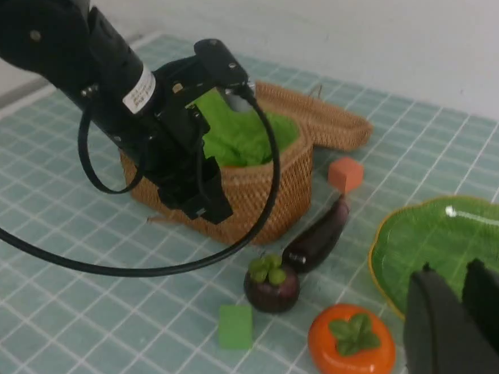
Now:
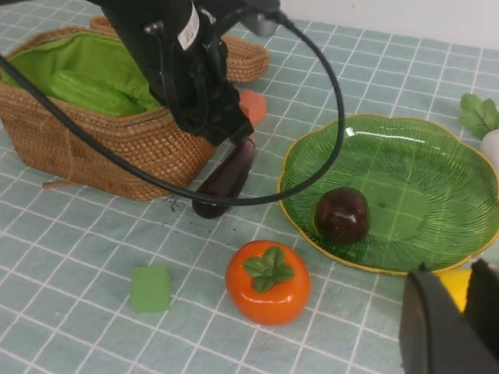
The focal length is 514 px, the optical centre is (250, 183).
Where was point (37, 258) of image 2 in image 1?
[131, 284]
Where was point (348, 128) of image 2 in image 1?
[447, 208]
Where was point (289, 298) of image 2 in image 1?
[371, 368]
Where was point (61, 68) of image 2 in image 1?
hidden
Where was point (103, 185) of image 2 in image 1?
[200, 226]
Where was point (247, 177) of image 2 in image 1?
[338, 241]
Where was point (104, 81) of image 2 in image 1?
[215, 131]
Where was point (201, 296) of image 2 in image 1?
[281, 348]
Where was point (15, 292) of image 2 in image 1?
[106, 313]
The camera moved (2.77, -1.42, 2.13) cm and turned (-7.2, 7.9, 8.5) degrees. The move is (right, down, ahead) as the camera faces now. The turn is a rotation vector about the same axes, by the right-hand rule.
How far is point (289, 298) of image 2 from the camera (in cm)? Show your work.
Same point in image 1: (371, 368)
Lens distortion: small
Without the rotation = (371, 368) rotated by (7.2, -7.9, -8.5) degrees = (315, 281)
Shift in x = 315 − 289 = 26 px
Pixels from centre = 315 − 250 = 65 px
Depth = (focal length × move right − pixels from centre × move ahead) / shift = (514 × 2.77 − 65 × 2.13) / 26 = (1423.78 − 138.45) / 26 = 1285.33 / 26 = 49.4 cm
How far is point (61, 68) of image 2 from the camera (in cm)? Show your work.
Same point in image 1: hidden, so can't triangulate
Depth by eye ≈ 70.1 cm
